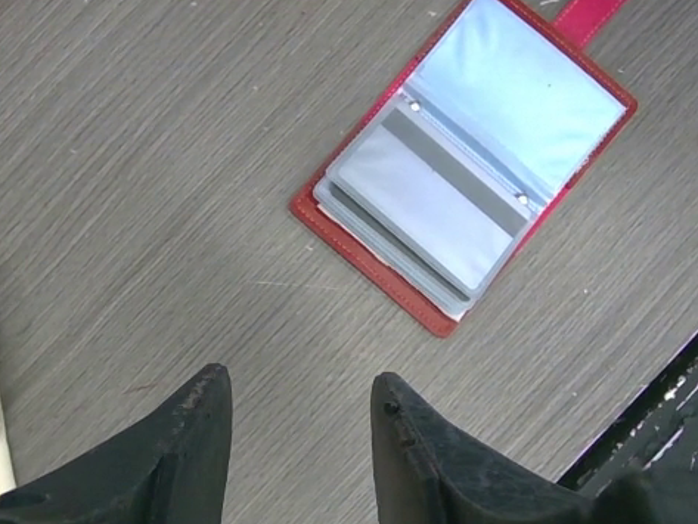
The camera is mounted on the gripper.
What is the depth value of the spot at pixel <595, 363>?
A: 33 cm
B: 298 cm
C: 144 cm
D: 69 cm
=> A
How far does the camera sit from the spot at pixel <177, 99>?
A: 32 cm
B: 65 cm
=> A
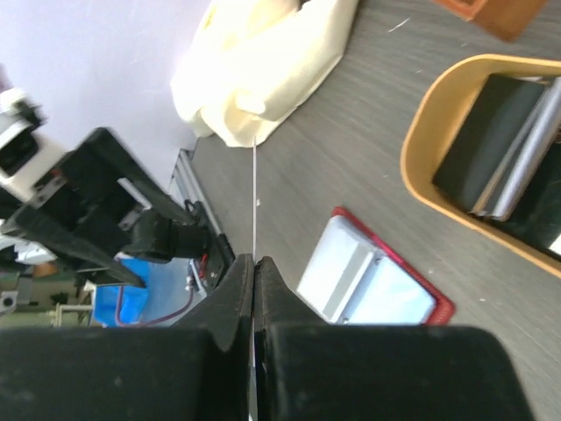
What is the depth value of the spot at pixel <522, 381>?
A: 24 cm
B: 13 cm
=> A
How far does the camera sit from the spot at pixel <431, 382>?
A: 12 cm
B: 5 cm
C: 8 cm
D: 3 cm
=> D
